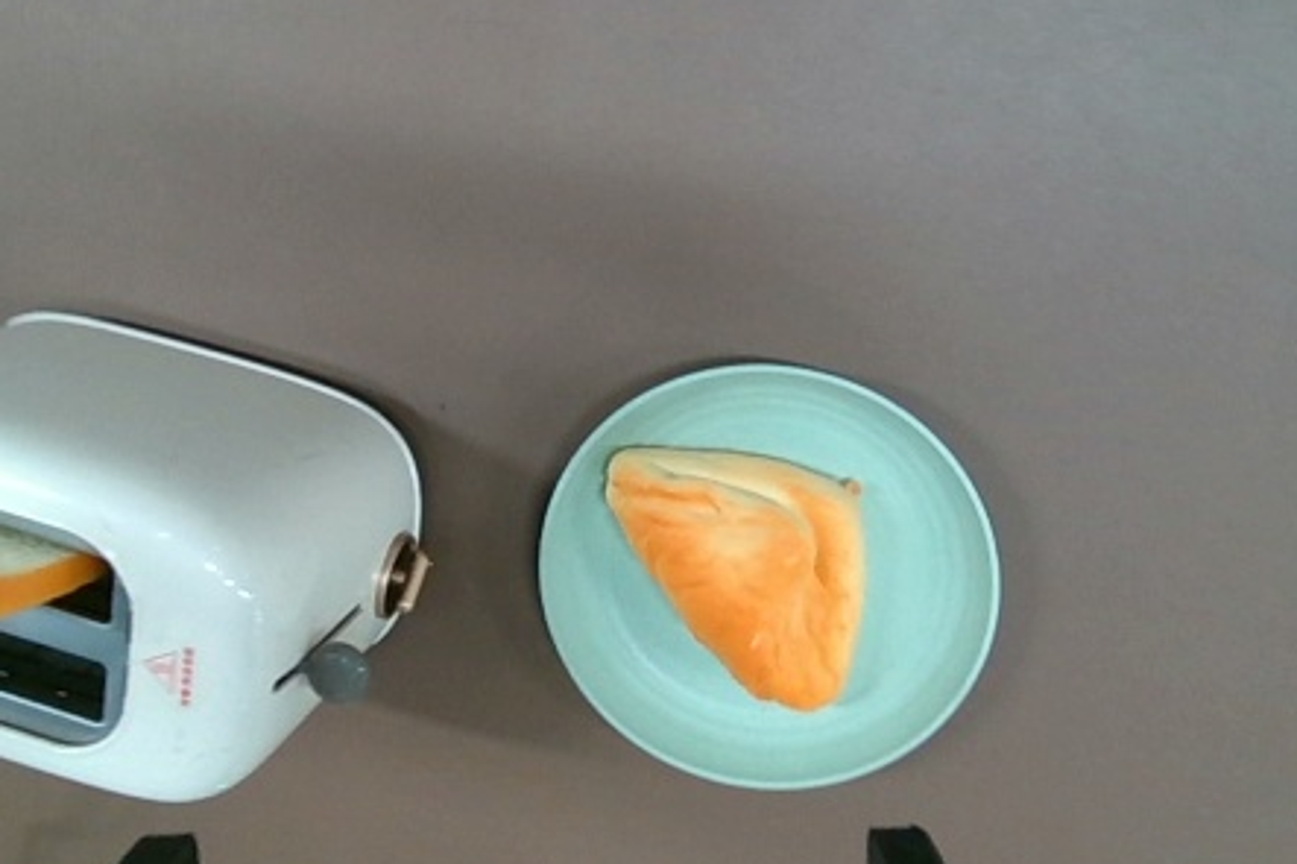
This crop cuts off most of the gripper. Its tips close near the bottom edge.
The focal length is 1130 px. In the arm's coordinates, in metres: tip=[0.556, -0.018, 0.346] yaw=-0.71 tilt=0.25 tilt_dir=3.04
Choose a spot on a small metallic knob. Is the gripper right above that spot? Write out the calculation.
Small metallic knob: at (402, 578)
Where the gripper would land: (765, 340)
Error right in the picture ≈ -0.154 m
Error up in the picture ≈ -0.101 m
Picture right, in the arm's axes = (cos(yaw), sin(yaw)) = (cos(-0.71), sin(-0.71)) = (0.758, -0.652)
Picture up, in the arm's axes = (-sin(yaw), cos(yaw)) = (0.652, 0.758)
Move = error right · picture right + error up · picture up = -0.154 · (0.758, -0.652) + (-0.101) · (0.652, 0.758) = (-0.183, 0.024) m
Target = tip + move = (0.556, -0.018) + (-0.183, 0.024) = (0.373, 0.006) m
Length of the move = √((-0.183)² + 0.024²) = 0.185 m
Lined up (within 0.02 m)? 0.185 ≥ 0.02, so no
